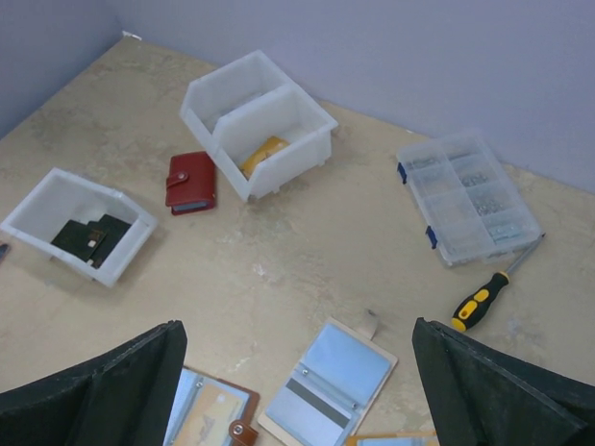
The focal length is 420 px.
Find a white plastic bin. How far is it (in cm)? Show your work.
Position in the image: (67, 197)
Edges: (29, 193), (136, 253)
Apparent size = sqrt((136 - 29)^2 + (253 - 193)^2) = 123 px
True size ≈ 19.0 cm
Depth = focal length * true size / apparent size = 420 * 19.0 / 123 = 64.9 cm
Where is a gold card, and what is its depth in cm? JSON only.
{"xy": [203, 434], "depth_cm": 49.6}
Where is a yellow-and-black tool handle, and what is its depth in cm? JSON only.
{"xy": [472, 309], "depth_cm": 52.0}
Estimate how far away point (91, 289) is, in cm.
61.9
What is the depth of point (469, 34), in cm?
53.7
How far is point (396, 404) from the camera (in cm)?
49.9
